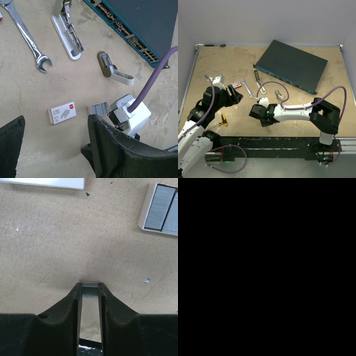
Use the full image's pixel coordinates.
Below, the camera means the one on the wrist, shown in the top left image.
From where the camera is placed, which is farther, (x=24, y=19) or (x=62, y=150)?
(x=62, y=150)

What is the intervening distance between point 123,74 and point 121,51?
0.10 m

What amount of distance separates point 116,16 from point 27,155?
1.229ft

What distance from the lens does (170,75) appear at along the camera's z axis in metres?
0.64

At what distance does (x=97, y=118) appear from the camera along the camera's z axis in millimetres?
139

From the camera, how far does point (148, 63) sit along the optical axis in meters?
0.55

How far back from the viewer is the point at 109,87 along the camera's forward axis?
428 mm

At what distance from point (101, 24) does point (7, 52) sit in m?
0.26

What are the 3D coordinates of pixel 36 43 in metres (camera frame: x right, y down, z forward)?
(-0.103, -0.090, 0.308)

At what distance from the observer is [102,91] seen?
411 mm

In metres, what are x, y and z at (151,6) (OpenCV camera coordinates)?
(0.183, -0.245, 0.505)

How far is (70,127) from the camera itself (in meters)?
0.34

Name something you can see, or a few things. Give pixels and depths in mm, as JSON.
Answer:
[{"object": "wrench", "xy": [26, 34], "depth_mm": 292}, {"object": "stapler", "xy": [68, 36], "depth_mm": 335}]

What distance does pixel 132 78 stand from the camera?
0.38m

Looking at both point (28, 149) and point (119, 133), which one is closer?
point (119, 133)

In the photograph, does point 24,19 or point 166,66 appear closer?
point 24,19

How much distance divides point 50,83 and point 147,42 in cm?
30.7

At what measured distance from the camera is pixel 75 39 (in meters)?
0.34
